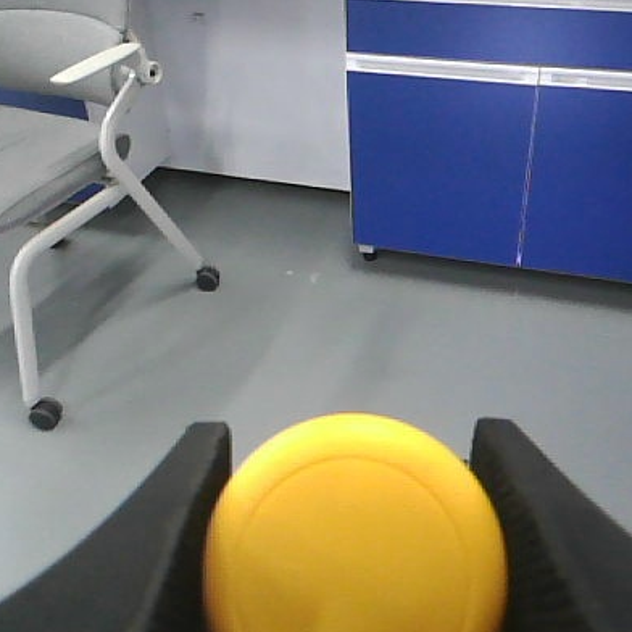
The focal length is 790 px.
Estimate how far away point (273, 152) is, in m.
2.26
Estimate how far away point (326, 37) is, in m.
2.00
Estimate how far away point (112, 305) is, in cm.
190.1
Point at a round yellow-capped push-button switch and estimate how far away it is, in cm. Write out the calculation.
Position in the image: (357, 553)
Edge pixels: (205, 554), (503, 554)
Size in pixels = 503 - 205 = 298 px
Real size ≈ 3.7 cm
Distance from the camera = focal length · real size / size in pixels = 790 · 3.7 / 298 = 9.8 cm
